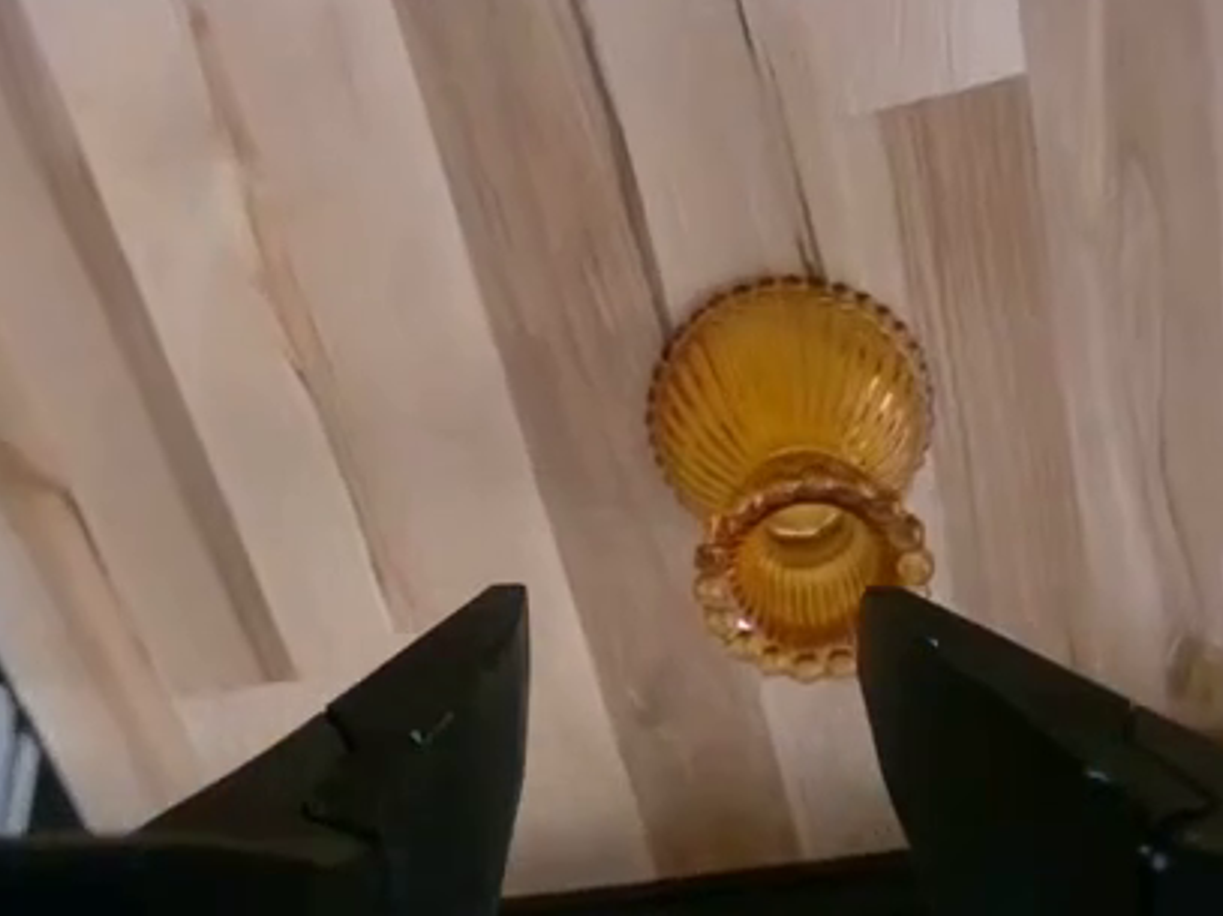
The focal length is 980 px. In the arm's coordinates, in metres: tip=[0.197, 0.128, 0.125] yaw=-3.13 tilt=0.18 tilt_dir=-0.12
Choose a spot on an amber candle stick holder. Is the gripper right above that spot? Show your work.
Amber candle stick holder: pixel (791, 376)
Spot straight below the gripper: (761, 376)
Gap right in the picture ≈ 0.007 m
Gap up in the picture ≈ 0.000 m
Picture right, in the arm's axes = (cos(yaw), sin(yaw)) = (cos(-3.13), sin(-3.13)) = (-1.000, -0.012)
Picture up, in the arm's axes = (-sin(yaw), cos(yaw)) = (0.012, -1.000)
Move = gap right * picture right + gap up * picture up = 0.007 * (-1.000, -0.012) + 0.000 * (0.012, -1.000) = (-0.007, 0.000) m
New position = tip + move = (0.197, 0.128) + (-0.007, 0.000) = (0.190, 0.128) m
Length of the move = sqrt((-0.007)^2 + 0.000^2) = 0.007 m
Lined up (within 0.02 m)? 0.007 < 0.02, so yes
